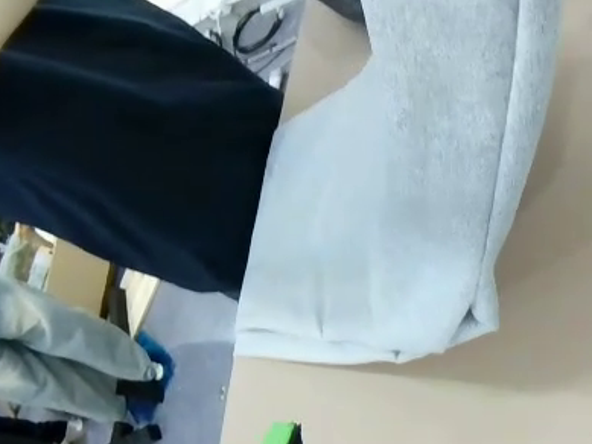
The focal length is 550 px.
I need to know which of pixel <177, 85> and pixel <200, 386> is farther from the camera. Pixel <200, 386> lies farther out.
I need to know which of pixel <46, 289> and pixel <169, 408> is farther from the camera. Pixel <46, 289> lies farther out.
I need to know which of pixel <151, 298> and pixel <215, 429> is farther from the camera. Pixel <151, 298> lies farther out.
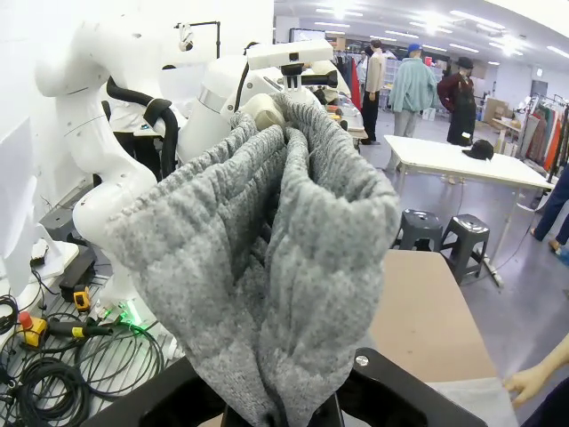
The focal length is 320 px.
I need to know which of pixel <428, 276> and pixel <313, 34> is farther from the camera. Pixel <313, 34> lies farther out.
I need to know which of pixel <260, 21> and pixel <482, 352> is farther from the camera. Pixel <260, 21> lies farther out.
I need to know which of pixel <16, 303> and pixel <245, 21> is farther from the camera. Pixel <245, 21> lies farther out.
